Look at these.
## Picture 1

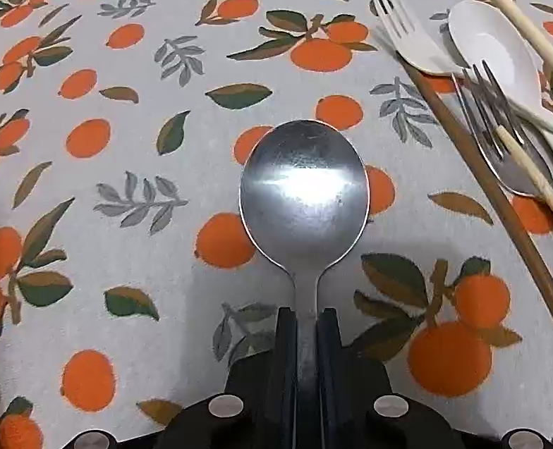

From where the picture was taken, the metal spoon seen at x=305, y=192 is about 13.8 centimeters away.
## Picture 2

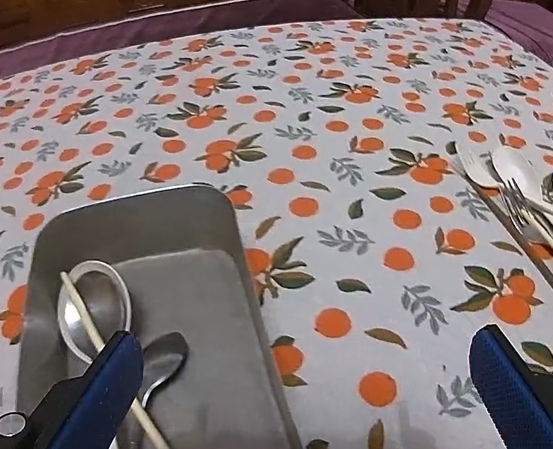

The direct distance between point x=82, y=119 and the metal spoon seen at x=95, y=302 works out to 27.2 centimeters.
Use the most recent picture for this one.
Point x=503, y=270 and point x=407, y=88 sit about 26.2 centimeters from each other.
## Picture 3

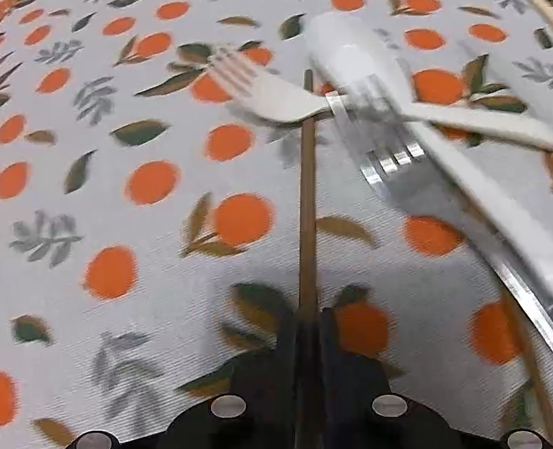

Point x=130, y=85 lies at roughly 20.0 centimeters from the camera.
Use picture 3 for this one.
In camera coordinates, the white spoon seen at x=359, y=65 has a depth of 17.2 centimeters.
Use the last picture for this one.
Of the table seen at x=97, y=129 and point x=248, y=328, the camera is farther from the table seen at x=97, y=129.
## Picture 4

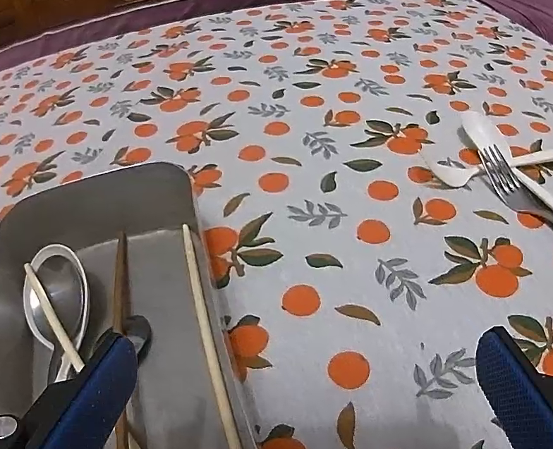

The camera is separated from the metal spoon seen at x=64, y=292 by 23.5 centimeters.
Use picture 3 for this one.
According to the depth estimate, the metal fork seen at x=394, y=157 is 15.6 centimeters from the camera.
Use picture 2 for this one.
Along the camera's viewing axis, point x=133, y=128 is 41.3 centimeters out.
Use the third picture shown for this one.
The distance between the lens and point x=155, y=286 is 14.3 centimeters.
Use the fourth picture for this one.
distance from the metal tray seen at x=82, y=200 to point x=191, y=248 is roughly 7.4 centimeters
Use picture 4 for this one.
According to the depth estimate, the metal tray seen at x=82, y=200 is 24.6 centimeters from the camera.
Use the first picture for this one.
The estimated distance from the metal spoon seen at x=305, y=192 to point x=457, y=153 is 6.6 centimeters.
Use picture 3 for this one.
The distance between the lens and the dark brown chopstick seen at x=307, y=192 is 15.6 centimeters.
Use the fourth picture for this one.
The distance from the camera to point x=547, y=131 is 33.3 centimeters.
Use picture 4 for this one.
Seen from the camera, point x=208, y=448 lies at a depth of 18.0 centimeters.
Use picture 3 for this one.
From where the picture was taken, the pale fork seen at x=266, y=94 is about 18.1 centimeters away.
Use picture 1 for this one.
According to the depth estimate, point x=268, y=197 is 13.9 centimeters from the camera.
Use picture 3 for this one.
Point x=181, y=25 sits 22.4 centimeters from the camera.
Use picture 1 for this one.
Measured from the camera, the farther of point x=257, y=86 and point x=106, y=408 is point x=257, y=86.
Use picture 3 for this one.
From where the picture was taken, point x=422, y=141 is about 15.5 centimeters away.
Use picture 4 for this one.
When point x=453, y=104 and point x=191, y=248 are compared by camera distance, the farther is point x=453, y=104.
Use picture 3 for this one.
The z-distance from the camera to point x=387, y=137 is 15.8 centimeters.
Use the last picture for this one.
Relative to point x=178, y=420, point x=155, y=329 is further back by 3.7 centimeters.
